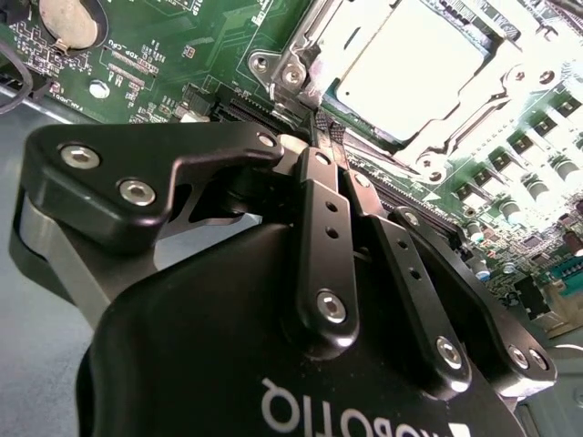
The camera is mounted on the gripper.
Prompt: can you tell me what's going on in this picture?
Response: a black robotiq gripper is reaching over a green circuit board, with a shiny cpu held in a metal socket near the top right.

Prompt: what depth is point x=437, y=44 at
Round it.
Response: about 12 centimetres

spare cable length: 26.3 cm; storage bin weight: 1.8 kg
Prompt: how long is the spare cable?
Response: 26.3 cm

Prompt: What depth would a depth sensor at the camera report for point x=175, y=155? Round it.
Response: about 9 centimetres

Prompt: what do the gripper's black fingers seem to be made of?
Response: they look like they're made of black-coated metal.

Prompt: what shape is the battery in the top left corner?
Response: round, like a coin

